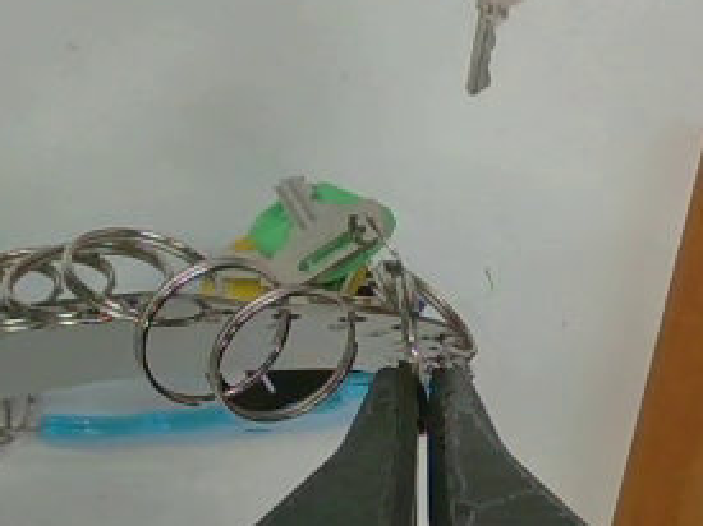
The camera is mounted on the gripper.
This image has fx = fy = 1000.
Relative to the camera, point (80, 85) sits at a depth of 27 centimeters.
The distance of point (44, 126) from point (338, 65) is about 9 centimeters.
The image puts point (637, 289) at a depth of 39 centimeters.
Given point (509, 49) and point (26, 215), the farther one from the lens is point (509, 49).
